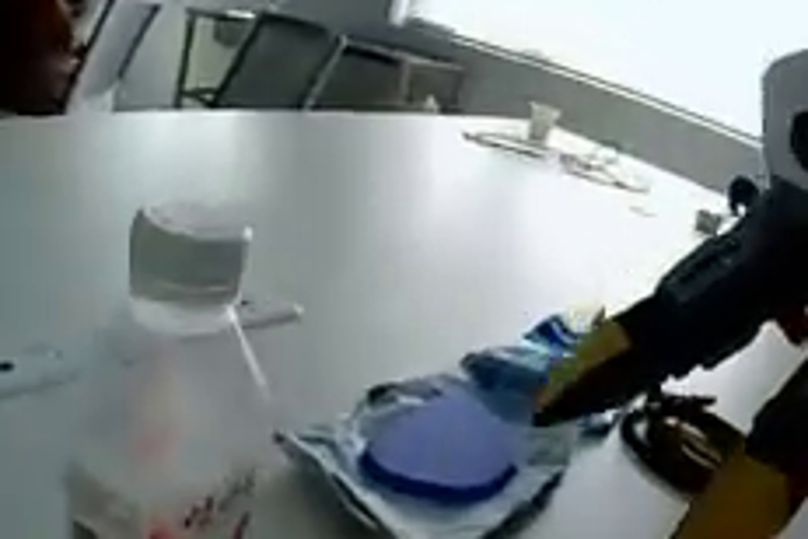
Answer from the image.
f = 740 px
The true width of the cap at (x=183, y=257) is 30 millimeters.
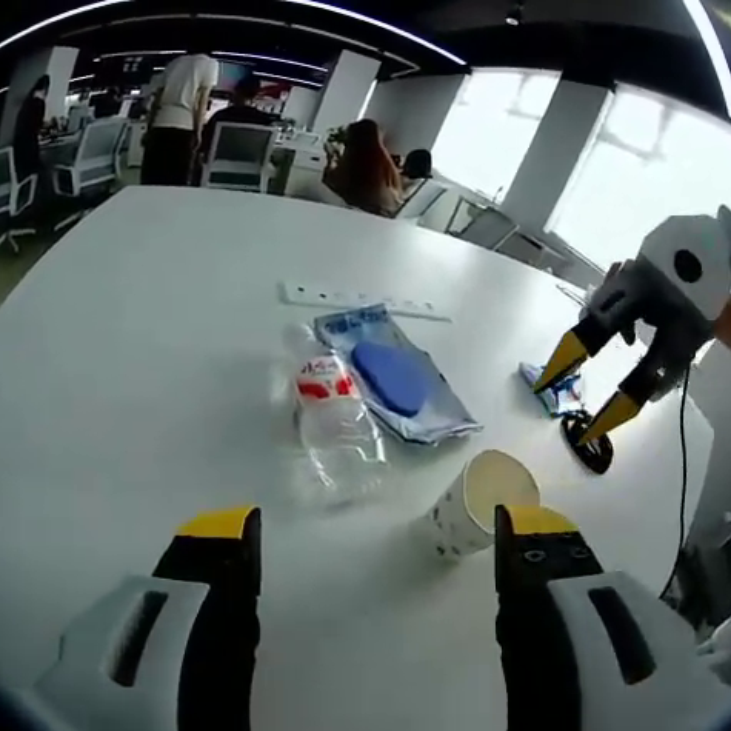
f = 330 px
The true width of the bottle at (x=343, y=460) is 59 millimeters.
